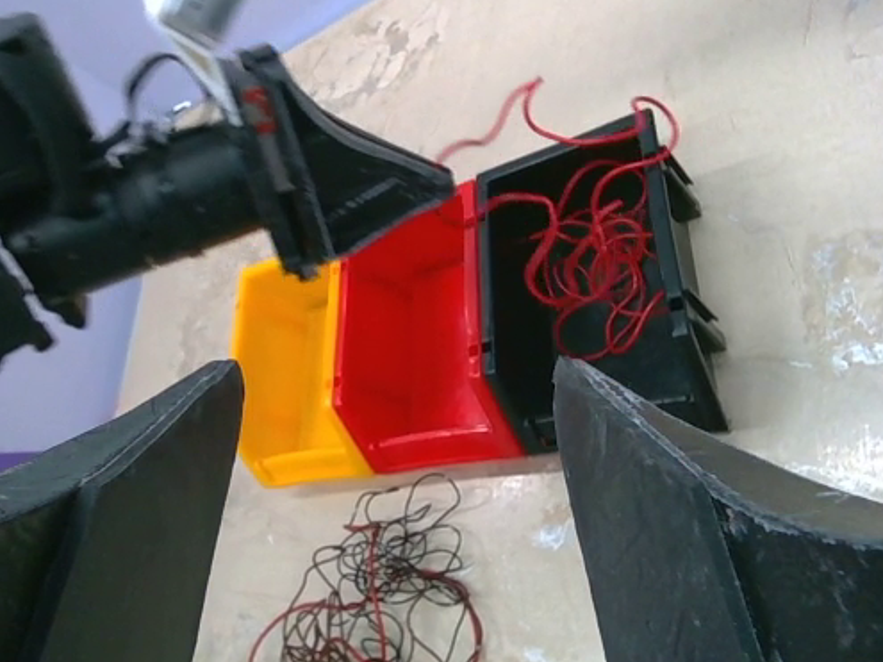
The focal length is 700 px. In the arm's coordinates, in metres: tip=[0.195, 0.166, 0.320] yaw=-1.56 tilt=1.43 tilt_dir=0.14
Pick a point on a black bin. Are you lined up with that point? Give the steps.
Black bin: pixel (664, 370)
Going straight down, the gripper lands at: (783, 550)
Error right in the picture: about -0.040 m
Error up in the picture: about 0.107 m
Picture right, in the arm's axes = (cos(yaw), sin(yaw)) = (cos(-1.56), sin(-1.56)) = (0.011, -1.000)
Picture up, in the arm's axes = (-sin(yaw), cos(yaw)) = (1.000, 0.011)
Move = error right * picture right + error up * picture up = -0.040 * (0.011, -1.000) + 0.107 * (1.000, 0.011) = (0.107, 0.041) m
New position = tip + move = (0.195, 0.166) + (0.107, 0.041) = (0.302, 0.207) m
Distance to move = sqrt(0.107^2 + 0.041^2) = 0.115 m
Lined up (within 0.02 m)? 0.115 >= 0.02, so no
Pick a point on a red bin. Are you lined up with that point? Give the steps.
Red bin: pixel (414, 402)
Going straight down, the gripper lands at: (783, 550)
Error right in the picture: about -0.229 m
Error up in the picture: about 0.129 m
Picture right, in the arm's axes = (cos(yaw), sin(yaw)) = (cos(-1.56), sin(-1.56)) = (0.011, -1.000)
Picture up, in the arm's axes = (-sin(yaw), cos(yaw)) = (1.000, 0.011)
Move = error right * picture right + error up * picture up = -0.229 * (0.011, -1.000) + 0.129 * (1.000, 0.011) = (0.126, 0.230) m
New position = tip + move = (0.195, 0.166) + (0.126, 0.230) = (0.321, 0.396) m
Distance to move = sqrt(0.126^2 + 0.230^2) = 0.262 m
Lined up (within 0.02 m)? 0.262 >= 0.02, so no
